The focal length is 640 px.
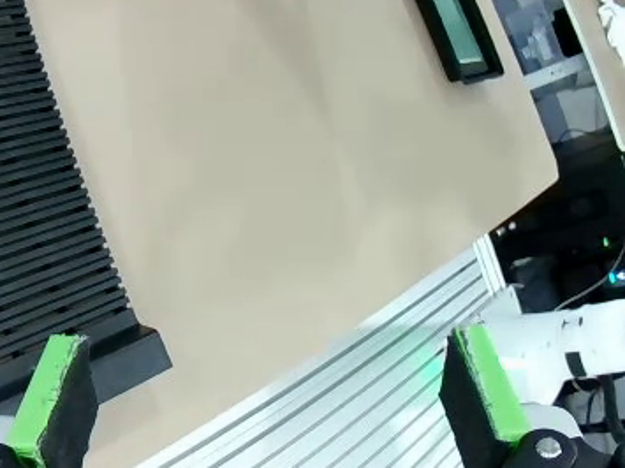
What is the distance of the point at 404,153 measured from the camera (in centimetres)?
76.0

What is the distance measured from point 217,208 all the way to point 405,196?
270 mm

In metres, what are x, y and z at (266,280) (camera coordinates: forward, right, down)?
(0.577, -0.041, 0.043)

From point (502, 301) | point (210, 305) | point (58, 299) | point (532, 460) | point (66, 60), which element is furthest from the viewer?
point (502, 301)

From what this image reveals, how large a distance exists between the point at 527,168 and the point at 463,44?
0.734 ft

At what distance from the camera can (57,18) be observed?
0.477 m

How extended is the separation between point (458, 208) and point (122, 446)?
0.530 metres

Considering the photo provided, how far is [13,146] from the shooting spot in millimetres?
415

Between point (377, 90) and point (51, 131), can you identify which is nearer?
point (51, 131)

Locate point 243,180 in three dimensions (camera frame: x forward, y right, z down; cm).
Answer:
(58.2, -6.3, -4.9)

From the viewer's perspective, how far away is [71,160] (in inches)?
17.51

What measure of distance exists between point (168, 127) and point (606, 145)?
1.782 meters

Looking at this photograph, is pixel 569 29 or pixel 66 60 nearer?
pixel 66 60

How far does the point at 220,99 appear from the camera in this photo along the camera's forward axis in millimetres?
581

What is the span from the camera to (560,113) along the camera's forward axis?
269.0 centimetres

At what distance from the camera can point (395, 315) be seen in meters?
0.905

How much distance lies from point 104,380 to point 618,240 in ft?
6.135

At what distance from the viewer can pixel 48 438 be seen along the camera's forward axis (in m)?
0.109

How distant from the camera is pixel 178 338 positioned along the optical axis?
1.649ft

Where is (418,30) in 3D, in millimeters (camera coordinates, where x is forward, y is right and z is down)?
(844, 149, -278)

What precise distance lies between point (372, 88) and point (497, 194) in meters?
0.272

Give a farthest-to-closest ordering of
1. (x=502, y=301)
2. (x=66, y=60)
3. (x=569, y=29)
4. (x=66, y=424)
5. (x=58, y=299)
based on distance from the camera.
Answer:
(x=569, y=29) → (x=502, y=301) → (x=66, y=60) → (x=58, y=299) → (x=66, y=424)

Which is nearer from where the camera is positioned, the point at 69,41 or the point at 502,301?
the point at 69,41
